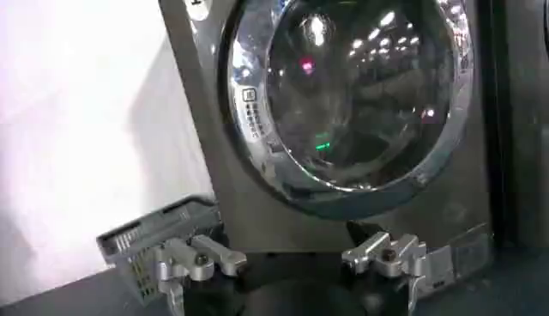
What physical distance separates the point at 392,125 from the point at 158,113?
43.37 inches

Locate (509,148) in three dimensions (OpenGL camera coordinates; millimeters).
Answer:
(655, 38, -786)

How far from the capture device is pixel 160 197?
4.585ft

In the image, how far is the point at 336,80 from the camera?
607 mm

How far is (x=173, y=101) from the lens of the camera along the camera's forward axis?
4.533ft

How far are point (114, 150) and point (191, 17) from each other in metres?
1.004

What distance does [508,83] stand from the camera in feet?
2.392

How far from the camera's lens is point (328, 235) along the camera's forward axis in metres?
0.624

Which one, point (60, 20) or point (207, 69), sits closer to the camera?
point (207, 69)

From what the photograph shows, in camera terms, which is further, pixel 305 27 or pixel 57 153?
pixel 57 153

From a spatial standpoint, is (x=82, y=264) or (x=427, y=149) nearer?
(x=427, y=149)

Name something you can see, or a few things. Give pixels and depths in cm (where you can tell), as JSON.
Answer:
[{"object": "white wall", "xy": [86, 129], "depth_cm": 123.2}, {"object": "grey crate", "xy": [145, 236]}, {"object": "door", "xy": [360, 94], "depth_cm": 62.4}]

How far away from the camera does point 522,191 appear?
2.631ft

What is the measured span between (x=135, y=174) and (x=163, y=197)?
0.173 meters

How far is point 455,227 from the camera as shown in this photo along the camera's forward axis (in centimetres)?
73.9

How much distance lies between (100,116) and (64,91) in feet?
0.528

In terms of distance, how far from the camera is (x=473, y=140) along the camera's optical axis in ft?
2.358

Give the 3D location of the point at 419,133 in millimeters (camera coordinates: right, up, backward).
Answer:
(327, 64, -641)
